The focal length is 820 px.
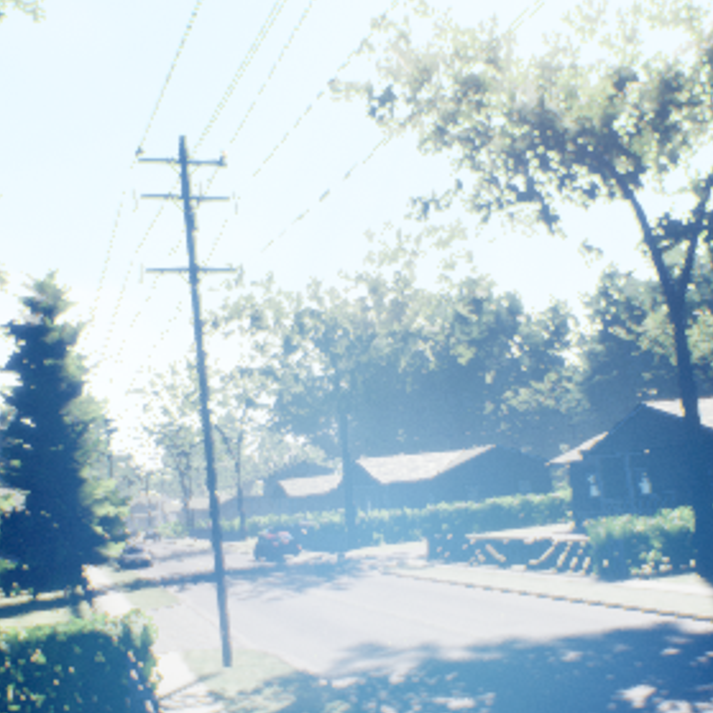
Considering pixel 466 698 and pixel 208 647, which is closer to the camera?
pixel 466 698

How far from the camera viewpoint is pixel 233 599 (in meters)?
31.1

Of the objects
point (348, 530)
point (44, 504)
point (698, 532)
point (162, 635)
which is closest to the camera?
point (162, 635)

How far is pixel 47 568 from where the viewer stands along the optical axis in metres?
37.5

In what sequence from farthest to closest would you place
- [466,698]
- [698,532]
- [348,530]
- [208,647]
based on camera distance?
1. [348,530]
2. [698,532]
3. [208,647]
4. [466,698]

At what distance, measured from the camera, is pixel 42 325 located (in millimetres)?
39883

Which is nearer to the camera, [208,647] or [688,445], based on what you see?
[208,647]

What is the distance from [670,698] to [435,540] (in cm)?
2701

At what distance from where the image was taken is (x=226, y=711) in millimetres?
13312

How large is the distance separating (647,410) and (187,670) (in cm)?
3046

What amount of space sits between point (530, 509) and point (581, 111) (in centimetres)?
4091

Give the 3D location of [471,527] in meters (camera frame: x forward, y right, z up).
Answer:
(60.86, 8.54, -13.08)

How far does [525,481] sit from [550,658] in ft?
194

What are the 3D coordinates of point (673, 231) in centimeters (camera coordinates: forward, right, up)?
(2497, 936, 360)

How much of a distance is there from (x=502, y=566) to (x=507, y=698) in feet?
67.7

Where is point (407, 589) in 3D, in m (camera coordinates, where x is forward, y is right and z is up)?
(29.10, 1.80, -8.53)

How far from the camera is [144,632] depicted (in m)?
14.0

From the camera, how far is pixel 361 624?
21716 millimetres

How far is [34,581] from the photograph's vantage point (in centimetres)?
3896

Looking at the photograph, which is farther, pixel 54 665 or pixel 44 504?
pixel 44 504

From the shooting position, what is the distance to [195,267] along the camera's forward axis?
61.1ft

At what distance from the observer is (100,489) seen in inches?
1586

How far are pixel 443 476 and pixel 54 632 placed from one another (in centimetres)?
5473
